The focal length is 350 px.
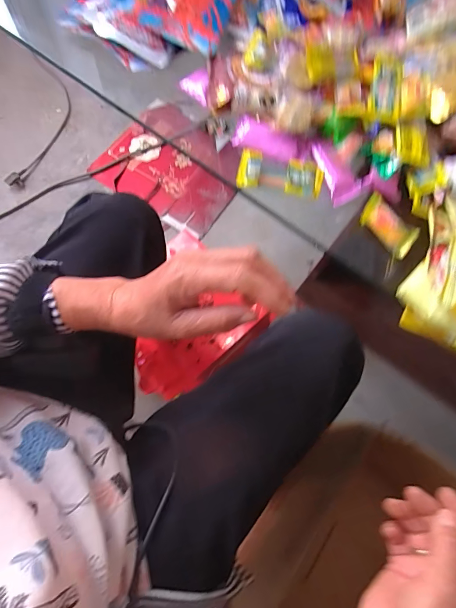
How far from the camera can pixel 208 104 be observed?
0.43 metres

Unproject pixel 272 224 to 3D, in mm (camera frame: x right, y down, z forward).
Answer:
(125, -222, 968)

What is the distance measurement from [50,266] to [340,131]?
35.0cm

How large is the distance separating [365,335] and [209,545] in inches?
22.21

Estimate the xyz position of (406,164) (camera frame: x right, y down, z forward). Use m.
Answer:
(0.206, -0.161, 0.400)

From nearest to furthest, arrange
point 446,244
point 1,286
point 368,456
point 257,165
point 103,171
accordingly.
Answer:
point 1,286 → point 446,244 → point 257,165 → point 368,456 → point 103,171

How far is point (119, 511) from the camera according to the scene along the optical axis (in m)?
0.30

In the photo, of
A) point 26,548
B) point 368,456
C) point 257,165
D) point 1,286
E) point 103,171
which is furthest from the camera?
point 103,171

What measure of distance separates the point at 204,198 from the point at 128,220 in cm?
55.6

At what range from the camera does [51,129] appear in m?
1.05

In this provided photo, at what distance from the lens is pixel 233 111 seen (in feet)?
1.40

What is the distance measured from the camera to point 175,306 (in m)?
0.26

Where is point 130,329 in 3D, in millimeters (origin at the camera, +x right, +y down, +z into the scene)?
(-79, 20, 281)

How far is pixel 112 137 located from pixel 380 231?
0.93 metres

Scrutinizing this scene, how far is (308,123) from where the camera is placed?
1.334ft

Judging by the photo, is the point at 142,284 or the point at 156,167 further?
the point at 156,167

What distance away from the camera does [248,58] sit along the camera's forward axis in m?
0.42

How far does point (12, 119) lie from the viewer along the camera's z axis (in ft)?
3.46

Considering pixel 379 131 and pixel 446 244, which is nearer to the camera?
pixel 446 244

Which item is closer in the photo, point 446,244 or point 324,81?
point 446,244

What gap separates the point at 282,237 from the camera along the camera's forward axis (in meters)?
0.97

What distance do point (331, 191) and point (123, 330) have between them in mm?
286

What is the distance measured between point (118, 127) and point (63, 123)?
176 mm
